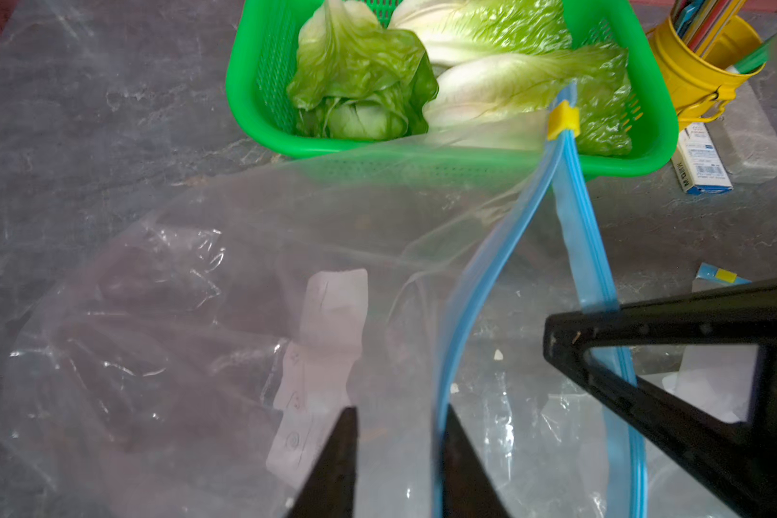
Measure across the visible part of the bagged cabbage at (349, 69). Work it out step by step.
True span ≈ 12.7 cm
Edges: (297, 58), (437, 88)
Apparent span = √((437 - 297)² + (88 - 58)²) = 143 px
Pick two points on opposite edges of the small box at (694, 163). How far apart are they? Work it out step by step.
True span ≈ 5.3 cm
Edges: (676, 172), (717, 154)
Apparent span = √((717 - 676)² + (172 - 154)²) = 45 px
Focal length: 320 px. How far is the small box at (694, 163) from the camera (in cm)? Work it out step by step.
Distance from the camera = focal length · true span / apparent span = 320 · 5.3 / 45 = 37.7 cm
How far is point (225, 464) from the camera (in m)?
0.234
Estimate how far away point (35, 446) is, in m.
0.226
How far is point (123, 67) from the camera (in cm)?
35.6
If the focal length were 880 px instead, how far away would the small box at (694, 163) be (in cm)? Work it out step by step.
Distance from the camera = focal length · true span / apparent span = 880 · 5.3 / 45 = 103.6 cm
